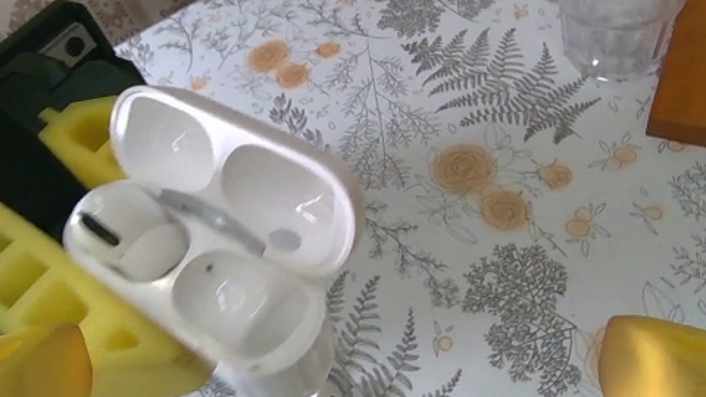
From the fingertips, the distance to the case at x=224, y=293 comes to 1in.
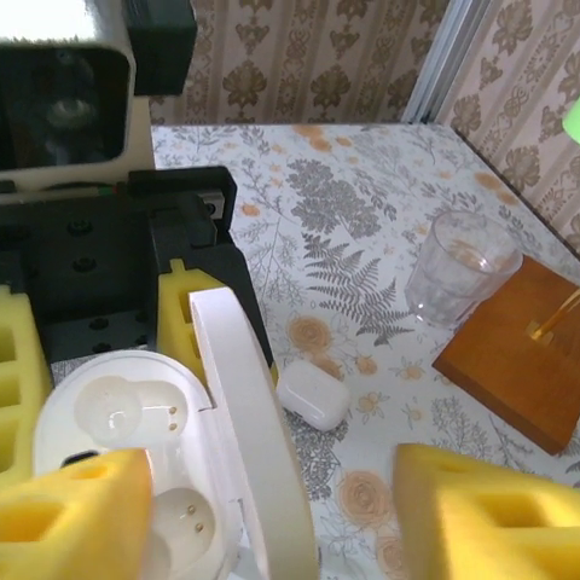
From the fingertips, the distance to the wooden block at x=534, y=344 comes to 17in.
